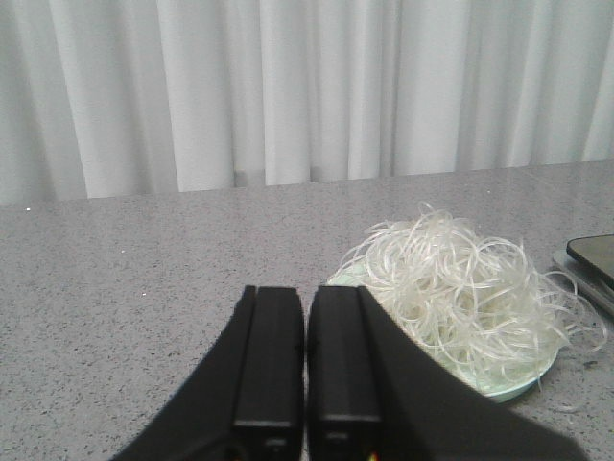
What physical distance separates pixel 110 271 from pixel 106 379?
0.555 ft

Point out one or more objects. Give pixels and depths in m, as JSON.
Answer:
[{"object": "plate", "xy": [514, 388], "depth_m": 0.306}]

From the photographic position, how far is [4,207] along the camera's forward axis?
0.671 metres

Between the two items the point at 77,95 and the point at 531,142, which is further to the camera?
the point at 531,142

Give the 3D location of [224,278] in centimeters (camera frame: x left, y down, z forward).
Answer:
(8.4, 6.9, 47.4)

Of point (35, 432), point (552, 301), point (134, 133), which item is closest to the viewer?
point (35, 432)

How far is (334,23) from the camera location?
67.2 cm

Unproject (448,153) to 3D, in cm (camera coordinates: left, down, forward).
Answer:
(-22.1, -8.8, 74.1)

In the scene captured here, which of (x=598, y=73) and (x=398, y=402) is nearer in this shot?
(x=398, y=402)

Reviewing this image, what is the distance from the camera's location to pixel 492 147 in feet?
2.548

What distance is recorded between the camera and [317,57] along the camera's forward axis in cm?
69.5

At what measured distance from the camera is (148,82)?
0.676 m

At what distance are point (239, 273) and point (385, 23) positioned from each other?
0.430m

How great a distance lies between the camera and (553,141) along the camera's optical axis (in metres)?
0.789

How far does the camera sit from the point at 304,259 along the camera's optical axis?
0.503 m

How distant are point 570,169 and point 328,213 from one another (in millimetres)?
414

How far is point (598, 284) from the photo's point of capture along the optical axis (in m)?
0.399

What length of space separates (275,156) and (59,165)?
1.072 ft
